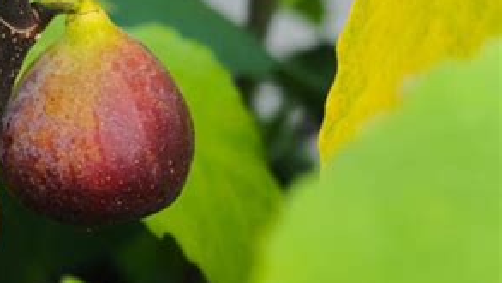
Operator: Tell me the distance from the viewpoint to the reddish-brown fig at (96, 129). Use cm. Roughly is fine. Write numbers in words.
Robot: fifty-three centimetres
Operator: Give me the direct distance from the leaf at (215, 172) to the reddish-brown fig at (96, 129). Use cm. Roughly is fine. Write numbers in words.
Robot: twenty-one centimetres
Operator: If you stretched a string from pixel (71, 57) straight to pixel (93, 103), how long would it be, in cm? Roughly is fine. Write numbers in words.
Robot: one centimetre
